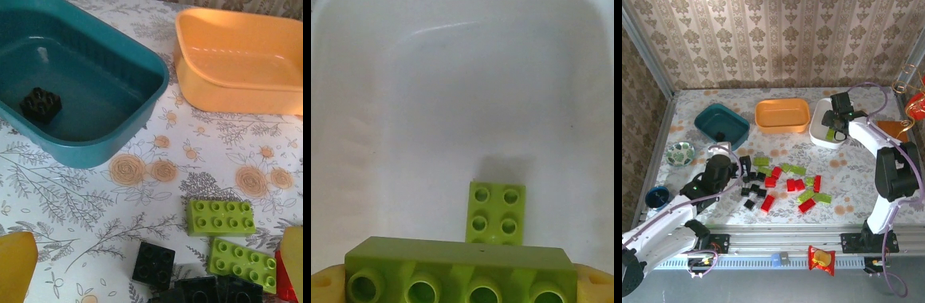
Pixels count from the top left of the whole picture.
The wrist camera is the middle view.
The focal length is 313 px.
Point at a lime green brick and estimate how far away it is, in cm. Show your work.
Location: (458, 294)
Edge pixels: (346, 297), (575, 297)
Size in pixels = 575 - 346 = 229 px
True size: about 5.7 cm
Distance = focal length * true size / size in pixels = 313 * 5.7 / 229 = 7.8 cm
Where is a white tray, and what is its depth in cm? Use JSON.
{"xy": [356, 135], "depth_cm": 20.2}
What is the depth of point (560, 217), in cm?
18.5
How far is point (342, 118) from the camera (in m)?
0.188
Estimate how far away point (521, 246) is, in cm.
9.1
